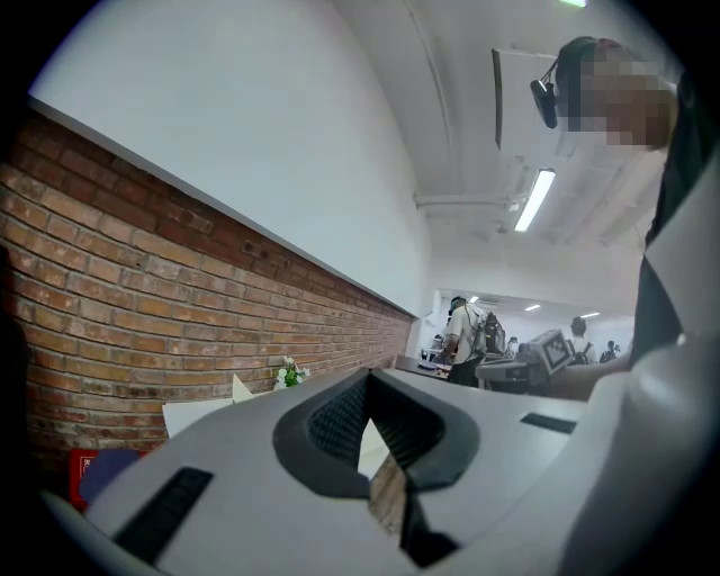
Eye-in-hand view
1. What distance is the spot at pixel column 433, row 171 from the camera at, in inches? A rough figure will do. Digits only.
74
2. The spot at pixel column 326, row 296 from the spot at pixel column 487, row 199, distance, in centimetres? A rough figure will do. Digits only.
205
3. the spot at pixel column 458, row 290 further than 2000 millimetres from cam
yes
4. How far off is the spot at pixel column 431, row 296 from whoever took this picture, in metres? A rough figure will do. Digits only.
3.39
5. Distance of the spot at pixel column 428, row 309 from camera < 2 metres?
no
